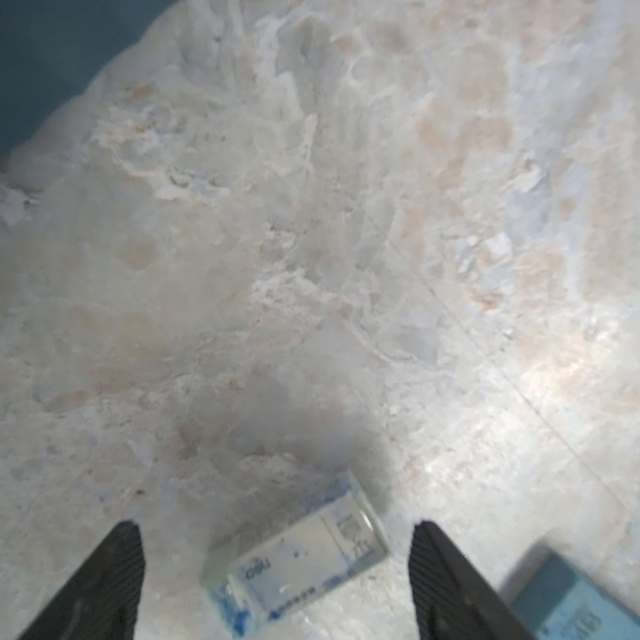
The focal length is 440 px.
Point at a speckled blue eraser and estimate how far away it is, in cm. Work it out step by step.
Pixel: (320, 542)
Edge pixels: (214, 603), (373, 511)
Apparent span = √((373 − 214)² + (603 − 511)²) = 184 px
True span ≈ 4.3 cm
Depth = focal length × true span ÷ apparent span = 440 × 4.3 ÷ 184 = 10.3 cm
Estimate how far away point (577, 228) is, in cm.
10.4
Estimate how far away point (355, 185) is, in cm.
10.4
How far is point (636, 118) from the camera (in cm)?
10.2
